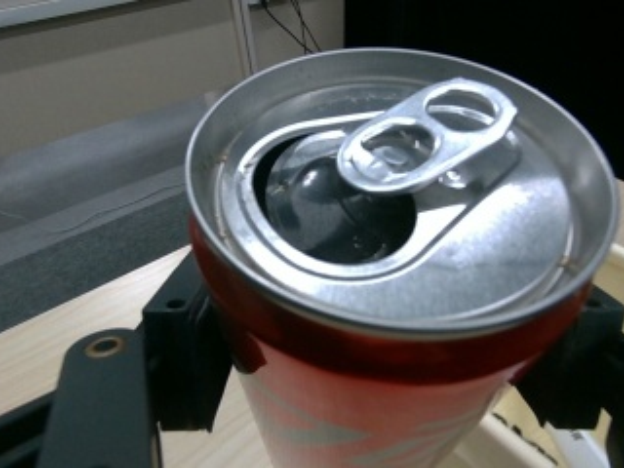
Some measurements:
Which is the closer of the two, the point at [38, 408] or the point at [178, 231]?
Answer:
the point at [38, 408]
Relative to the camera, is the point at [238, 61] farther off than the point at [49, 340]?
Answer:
yes
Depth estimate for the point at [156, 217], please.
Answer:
about 1.6 m
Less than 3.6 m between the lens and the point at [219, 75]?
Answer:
yes
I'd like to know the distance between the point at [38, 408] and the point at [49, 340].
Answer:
about 0.4 m
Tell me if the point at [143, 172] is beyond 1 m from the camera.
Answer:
yes
